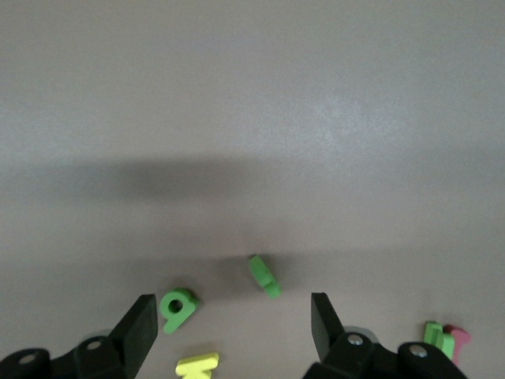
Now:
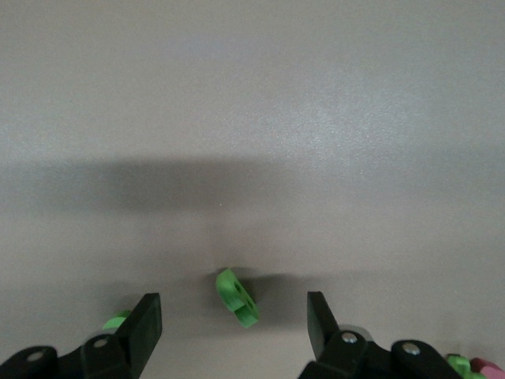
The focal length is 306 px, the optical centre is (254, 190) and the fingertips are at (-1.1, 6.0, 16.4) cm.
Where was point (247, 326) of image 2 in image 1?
[274, 297]
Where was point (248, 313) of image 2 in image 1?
[274, 287]
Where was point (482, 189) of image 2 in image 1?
[465, 182]
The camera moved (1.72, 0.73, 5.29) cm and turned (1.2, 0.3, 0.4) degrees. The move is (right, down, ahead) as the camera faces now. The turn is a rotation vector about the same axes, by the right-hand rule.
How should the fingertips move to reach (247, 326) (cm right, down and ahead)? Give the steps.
In image 1: (274, 297)
Lens distortion: small
Without the rotation = (274, 297) rotated by (-1.2, -0.3, -0.4) degrees = (273, 304)
Shift in x = 273 - 247 = 26 px
Pixels from centre = 273 - 254 = 19 px
Depth = (focal length * move right - pixels from centre * move ahead) / shift = (306 * 1.72 - 19 * 5.29) / 26 = (526.32 - 100.51) / 26 = 425.81 / 26 = 16.4 cm
Right of the camera = (x - centre x) * depth / focal length = (247 - 254) * 16.4 / 306 = -0.4 cm
Down from the camera = (y - centre y) * depth / focal length = (326 - 190) * 16.4 / 306 = 7.3 cm
Offset = (right, down, depth) - fingertips = (-0.4, 7.3, 16.4) - (-1.1, 6.0, 16.4) = (0.7, 1.3, 0.0) cm
Between the fingers? maybe
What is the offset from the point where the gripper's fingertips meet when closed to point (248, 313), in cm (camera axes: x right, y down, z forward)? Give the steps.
In image 1: (274, 287)
Lens distortion: small
Without the rotation = (274, 287) rotated by (-1.2, -0.3, -0.4) degrees = (273, 294)
Shift in x = 273 - 248 = 25 px
Pixels from centre = 273 - 254 = 19 px
Depth = (focal length * move right - pixels from centre * move ahead) / shift = (306 * 1.72 - 19 * 5.29) / 25 = (526.32 - 100.51) / 25 = 425.81 / 25 = 17.0 cm
Right of the camera = (x - centre x) * depth / focal length = (248 - 254) * 17.0 / 306 = -0.3 cm
Down from the camera = (y - centre y) * depth / focal length = (313 - 190) * 17.0 / 306 = 6.8 cm
Offset = (right, down, depth) - fingertips = (-0.3, 6.8, 17.0) - (-1.1, 6.0, 16.4) = (0.8, 0.8, 0.6) cm
Between the fingers? maybe
